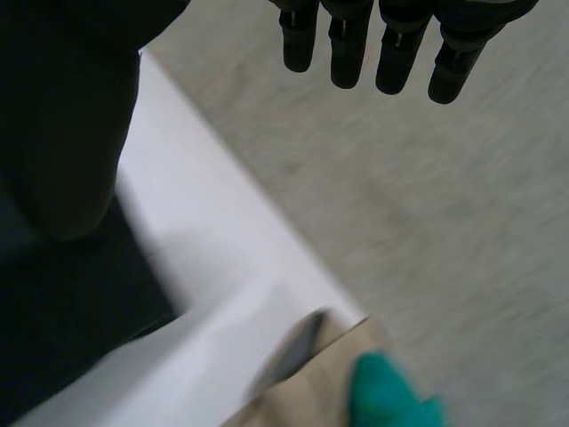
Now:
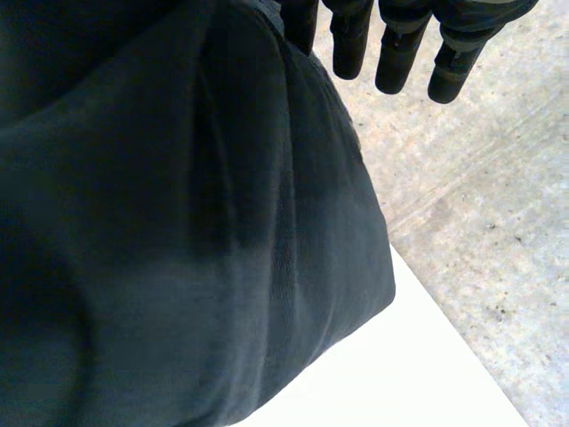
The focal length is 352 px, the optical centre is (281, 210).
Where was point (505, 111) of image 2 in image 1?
out of view
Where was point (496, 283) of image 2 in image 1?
[288, 141]
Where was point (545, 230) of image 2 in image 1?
[324, 88]
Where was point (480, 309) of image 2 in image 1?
[276, 166]
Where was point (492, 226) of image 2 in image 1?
[284, 88]
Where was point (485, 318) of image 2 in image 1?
[281, 173]
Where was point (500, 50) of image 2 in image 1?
out of view
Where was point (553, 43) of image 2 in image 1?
out of view
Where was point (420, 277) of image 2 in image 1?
[227, 145]
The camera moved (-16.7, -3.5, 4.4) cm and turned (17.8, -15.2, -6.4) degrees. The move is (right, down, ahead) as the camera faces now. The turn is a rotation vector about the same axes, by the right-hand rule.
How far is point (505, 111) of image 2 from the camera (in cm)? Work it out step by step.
In image 1: out of view, so can't triangulate
Estimated depth ≈ 58.9 cm
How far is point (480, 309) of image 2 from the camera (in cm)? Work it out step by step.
In image 1: (276, 166)
Lens distortion: small
With the camera's turn undone = (276, 166) rotated by (-17.8, 15.2, 6.4) degrees = (371, 282)
Shift in x = 371 - 480 = -109 px
Pixels from centre = 371 - 281 = 90 px
Depth = (focal length * move right - pixels from centre * move ahead) / shift = (352 * (-16.7) - 90 * 4.4) / (-109) = (-5878.4 - 396) / (-109) = -6274.4 / (-109) = 57.6 cm
